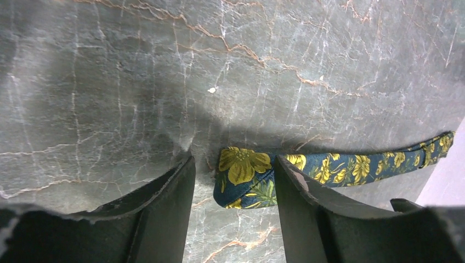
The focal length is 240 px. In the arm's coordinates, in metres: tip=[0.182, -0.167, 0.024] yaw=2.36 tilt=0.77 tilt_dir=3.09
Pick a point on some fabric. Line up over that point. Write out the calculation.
Fabric: pixel (244, 186)
Spot straight below the gripper: (228, 158)
Error right in the image ~ 0.002 m
Error up in the image ~ -0.013 m
Image right, in the arm's axes = (cos(yaw), sin(yaw)) = (cos(2.36), sin(2.36)) = (-0.710, 0.704)
Image up, in the arm's axes = (-sin(yaw), cos(yaw)) = (-0.704, -0.710)
Move = error right * image right + error up * image up = 0.002 * (-0.710, 0.704) + (-0.013) * (-0.704, -0.710) = (0.008, 0.011) m
New position = tip + move = (0.182, -0.167) + (0.008, 0.011) = (0.190, -0.156) m
Length of the move = sqrt(0.008**2 + 0.011**2) = 0.014 m
Lined up before the move (within 0.02 m)? 0.014 < 0.02, so yes
